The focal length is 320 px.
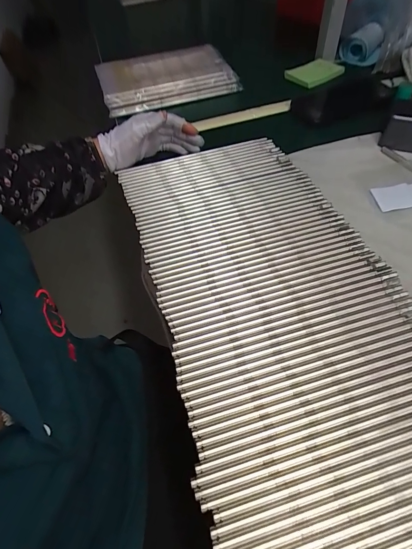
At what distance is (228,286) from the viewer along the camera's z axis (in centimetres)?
34.1

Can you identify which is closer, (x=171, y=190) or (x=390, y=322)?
(x=390, y=322)

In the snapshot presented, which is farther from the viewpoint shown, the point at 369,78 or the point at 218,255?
the point at 369,78

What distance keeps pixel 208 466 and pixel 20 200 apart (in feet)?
1.200

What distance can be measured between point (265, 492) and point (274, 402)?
0.063 m

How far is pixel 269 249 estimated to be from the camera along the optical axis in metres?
0.372

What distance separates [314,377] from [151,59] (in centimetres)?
71.2

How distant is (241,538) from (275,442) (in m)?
0.065

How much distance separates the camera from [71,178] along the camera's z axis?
431 mm

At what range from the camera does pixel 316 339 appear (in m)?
0.301

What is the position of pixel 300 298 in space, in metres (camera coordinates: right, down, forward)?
(0.096, 0.024, 0.328)

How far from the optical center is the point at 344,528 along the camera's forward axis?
0.711ft

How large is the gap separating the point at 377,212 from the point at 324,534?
33.9 centimetres

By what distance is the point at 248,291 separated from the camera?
0.338m

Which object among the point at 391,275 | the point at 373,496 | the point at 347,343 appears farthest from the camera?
the point at 391,275

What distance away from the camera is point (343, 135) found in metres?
0.506

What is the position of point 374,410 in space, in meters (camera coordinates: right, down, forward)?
(0.135, 0.109, 0.261)

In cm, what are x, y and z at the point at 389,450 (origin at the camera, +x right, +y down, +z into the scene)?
(13.8, 13.2, 24.3)

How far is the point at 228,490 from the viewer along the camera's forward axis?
234 millimetres

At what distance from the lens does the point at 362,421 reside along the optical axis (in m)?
0.257

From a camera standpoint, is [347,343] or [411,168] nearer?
[347,343]

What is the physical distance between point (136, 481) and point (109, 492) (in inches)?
2.59

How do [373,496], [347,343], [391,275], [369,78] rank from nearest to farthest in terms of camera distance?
[373,496] → [347,343] → [391,275] → [369,78]
